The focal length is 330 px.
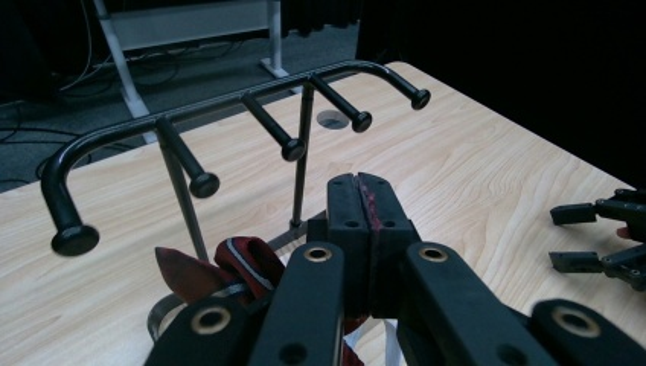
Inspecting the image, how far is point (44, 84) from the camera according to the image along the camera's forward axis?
1.245m

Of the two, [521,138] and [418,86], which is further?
[418,86]

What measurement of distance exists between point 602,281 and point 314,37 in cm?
225.7

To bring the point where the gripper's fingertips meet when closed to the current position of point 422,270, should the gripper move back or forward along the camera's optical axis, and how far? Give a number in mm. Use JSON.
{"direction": "back", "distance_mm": 46}

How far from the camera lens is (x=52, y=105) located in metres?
1.489

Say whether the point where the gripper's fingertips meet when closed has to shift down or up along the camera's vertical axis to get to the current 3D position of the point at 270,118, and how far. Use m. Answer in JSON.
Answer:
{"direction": "up", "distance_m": 0.040}

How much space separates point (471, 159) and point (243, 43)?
6.435 feet

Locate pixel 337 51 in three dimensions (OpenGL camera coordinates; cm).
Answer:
(9.2, 86.2, -215.3)

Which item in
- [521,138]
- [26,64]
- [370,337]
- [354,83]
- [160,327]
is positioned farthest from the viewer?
[26,64]

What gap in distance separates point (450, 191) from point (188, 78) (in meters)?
1.671

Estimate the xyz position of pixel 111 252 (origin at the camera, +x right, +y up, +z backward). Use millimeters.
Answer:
(-201, -66, -313)

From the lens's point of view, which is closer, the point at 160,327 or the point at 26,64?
the point at 160,327

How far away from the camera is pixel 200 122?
57.79 inches

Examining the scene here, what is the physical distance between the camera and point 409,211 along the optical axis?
381 millimetres

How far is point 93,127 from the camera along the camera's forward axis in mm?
1416

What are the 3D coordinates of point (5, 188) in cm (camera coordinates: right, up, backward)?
(-111.9, -1.7, -115.6)

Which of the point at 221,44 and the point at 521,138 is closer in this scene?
the point at 521,138

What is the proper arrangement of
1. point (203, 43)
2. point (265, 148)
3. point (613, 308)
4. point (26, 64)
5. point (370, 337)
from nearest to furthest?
point (370, 337), point (613, 308), point (265, 148), point (26, 64), point (203, 43)

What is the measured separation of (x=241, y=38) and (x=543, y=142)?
1.968 meters

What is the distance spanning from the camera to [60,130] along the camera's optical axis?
1.385 meters

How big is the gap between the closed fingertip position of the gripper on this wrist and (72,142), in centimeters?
11.9

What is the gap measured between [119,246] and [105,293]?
1.90 inches

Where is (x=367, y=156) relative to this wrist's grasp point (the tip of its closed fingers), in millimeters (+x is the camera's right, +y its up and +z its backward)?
(50, 43, -328)

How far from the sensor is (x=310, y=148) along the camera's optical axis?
1.448 feet

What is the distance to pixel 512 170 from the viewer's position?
44.9 cm

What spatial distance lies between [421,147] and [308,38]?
6.608 ft

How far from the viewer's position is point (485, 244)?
1.170ft
